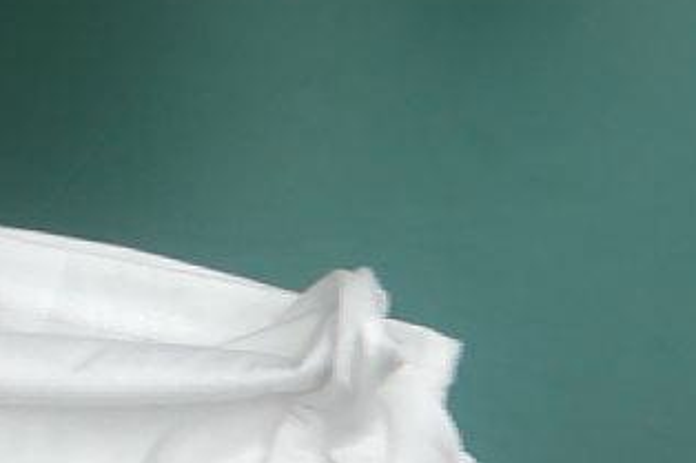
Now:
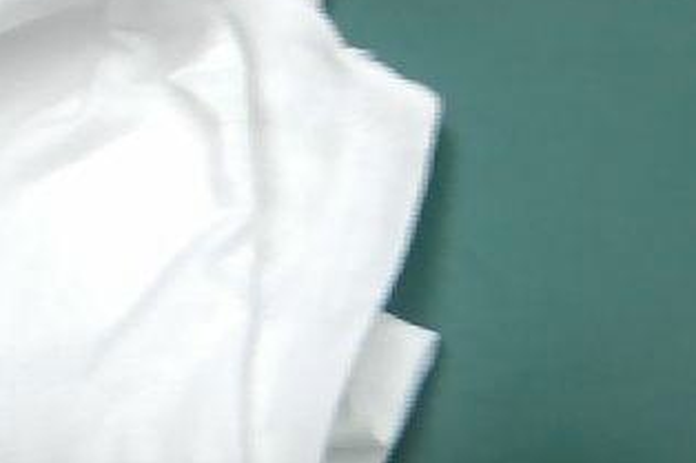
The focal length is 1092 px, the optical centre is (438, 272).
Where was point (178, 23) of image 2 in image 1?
[344, 409]
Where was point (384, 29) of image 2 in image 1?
[489, 434]
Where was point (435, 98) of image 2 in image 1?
out of view
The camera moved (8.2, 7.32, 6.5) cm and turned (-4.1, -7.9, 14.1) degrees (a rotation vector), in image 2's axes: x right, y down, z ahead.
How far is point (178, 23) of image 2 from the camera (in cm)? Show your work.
Same point in image 1: (344, 409)
Lens distortion: small
Corrected for the turn = (344, 409) rotated by (4.1, 7.9, -14.1) degrees = (520, 331)
Disparity in x = 520 - 178 = 342 px
Pixels from centre = 520 - 438 = 82 px
Depth = (focal length * move right - pixels from centre * move ahead) / disparity = (1092 * 8.2 - 82 * 6.5) / 342 = (8954.4 - 533) / 342 = 8421.4 / 342 = 24.6 cm
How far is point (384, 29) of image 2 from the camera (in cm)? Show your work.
Same point in image 1: (489, 434)
Lens distortion: small
Corrected for the turn = (489, 434) rotated by (4.1, 7.9, -14.1) degrees = (668, 322)
Disparity in y = 322 - 29 = 293 px
Pixels from centre = 322 - 272 = 50 px
Depth = (focal length * move down - pixels from centre * move ahead) / disparity = (1092 * 7.32 - 50 * 6.5) / 293 = (7993.44 - 325) / 293 = 7668.44 / 293 = 26.2 cm
